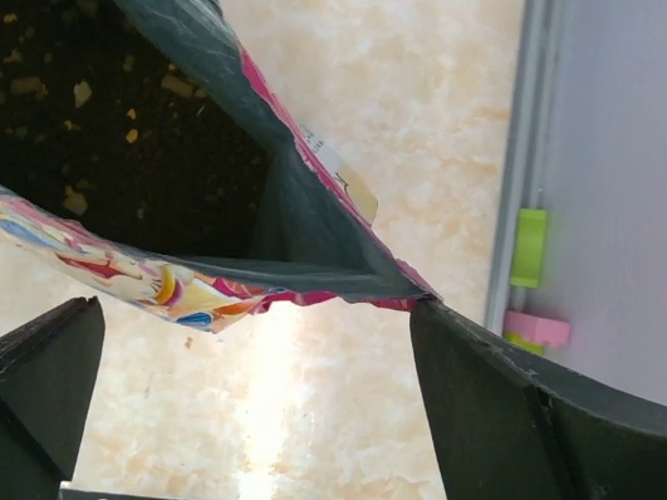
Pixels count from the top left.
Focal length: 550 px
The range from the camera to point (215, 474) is 45.0 centimetres.
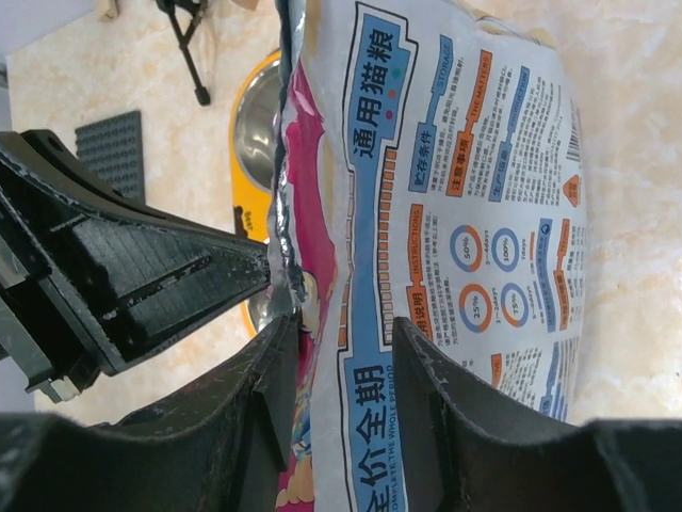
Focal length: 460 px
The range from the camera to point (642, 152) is 35.8 centimetres.
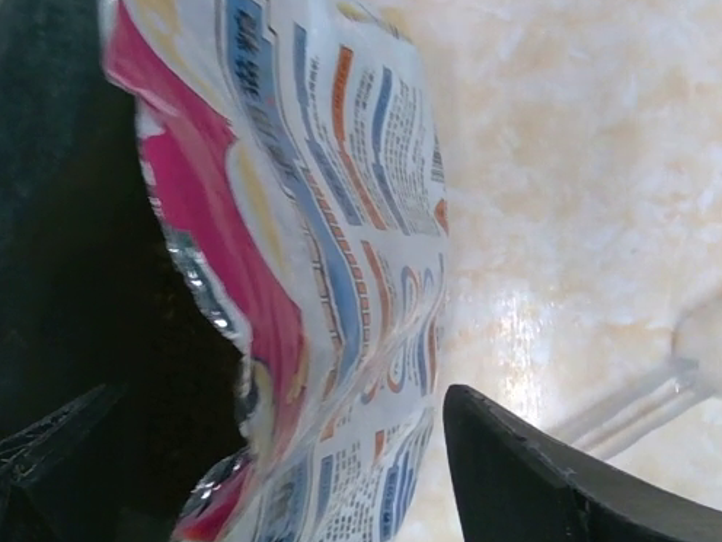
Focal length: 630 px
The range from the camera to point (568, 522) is 8.2 centimetres.
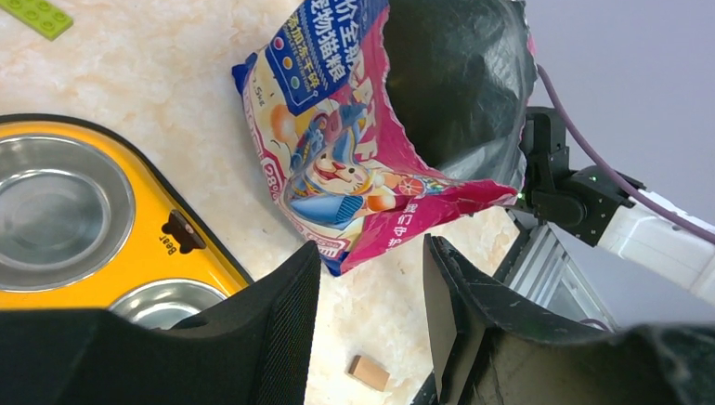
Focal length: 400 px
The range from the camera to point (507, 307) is 8.3 centimetres.
